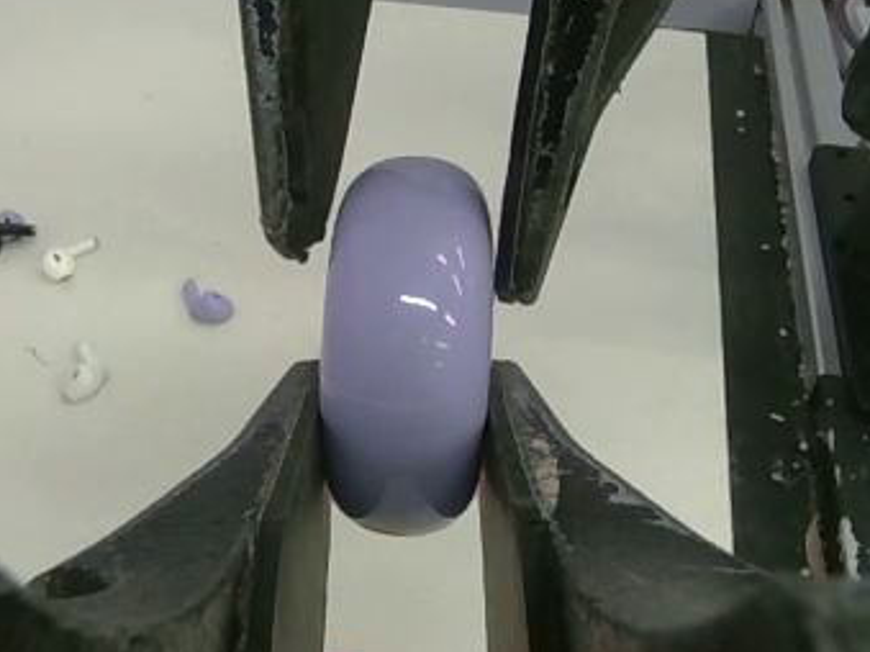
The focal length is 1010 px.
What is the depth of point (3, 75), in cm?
63.1
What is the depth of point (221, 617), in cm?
6.5
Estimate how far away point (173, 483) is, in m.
0.401
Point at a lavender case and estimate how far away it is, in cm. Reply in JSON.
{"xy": [406, 281], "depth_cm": 11.6}
